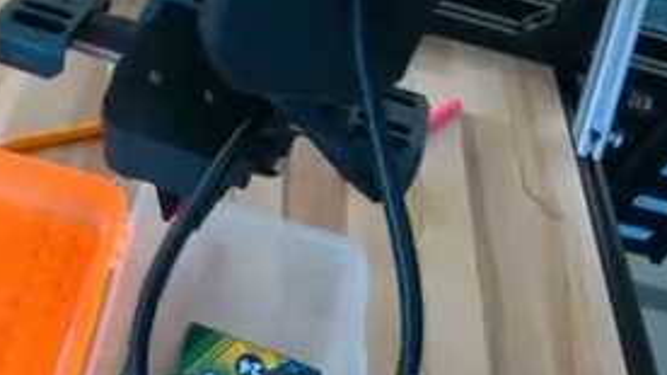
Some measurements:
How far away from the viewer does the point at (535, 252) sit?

That's 22 inches.

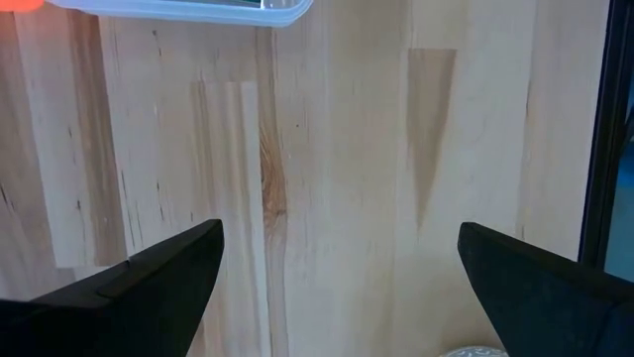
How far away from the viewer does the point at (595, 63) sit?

That's 8 inches.

